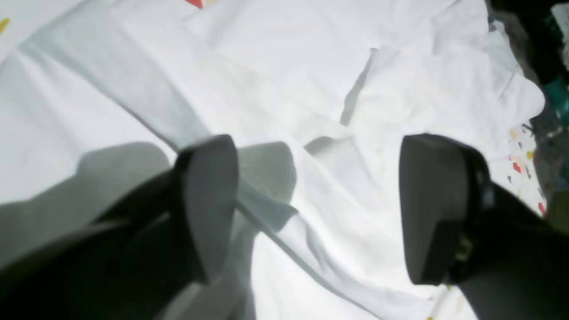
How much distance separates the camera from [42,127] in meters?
0.157

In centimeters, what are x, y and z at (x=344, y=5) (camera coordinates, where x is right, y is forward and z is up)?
(4.2, 24.2, 10.5)

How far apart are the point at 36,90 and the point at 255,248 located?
115 mm

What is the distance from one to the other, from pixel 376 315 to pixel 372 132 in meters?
0.117

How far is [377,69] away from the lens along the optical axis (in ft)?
0.800

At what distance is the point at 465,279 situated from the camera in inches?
3.02

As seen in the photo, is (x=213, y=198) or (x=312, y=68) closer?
(x=213, y=198)

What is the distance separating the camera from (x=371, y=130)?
22.9 centimetres

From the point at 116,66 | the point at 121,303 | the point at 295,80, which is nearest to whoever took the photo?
the point at 121,303

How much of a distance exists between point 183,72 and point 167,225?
0.097 m

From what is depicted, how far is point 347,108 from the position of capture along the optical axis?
0.741 feet

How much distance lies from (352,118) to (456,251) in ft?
0.520

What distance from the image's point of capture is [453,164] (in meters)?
0.074

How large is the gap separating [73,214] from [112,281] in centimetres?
10.4

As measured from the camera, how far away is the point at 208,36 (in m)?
0.199

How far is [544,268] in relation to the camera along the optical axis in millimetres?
55

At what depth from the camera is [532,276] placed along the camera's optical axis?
57 millimetres

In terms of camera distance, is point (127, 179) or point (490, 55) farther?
point (490, 55)

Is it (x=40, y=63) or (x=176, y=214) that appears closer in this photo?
(x=176, y=214)

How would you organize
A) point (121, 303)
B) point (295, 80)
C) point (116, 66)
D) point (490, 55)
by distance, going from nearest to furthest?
point (121, 303) < point (116, 66) < point (295, 80) < point (490, 55)

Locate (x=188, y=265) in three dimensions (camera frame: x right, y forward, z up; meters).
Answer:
(-0.023, 0.087, -0.026)

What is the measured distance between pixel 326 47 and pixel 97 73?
132 mm

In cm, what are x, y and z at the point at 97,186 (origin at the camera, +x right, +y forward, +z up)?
(-7.9, 16.0, -1.2)
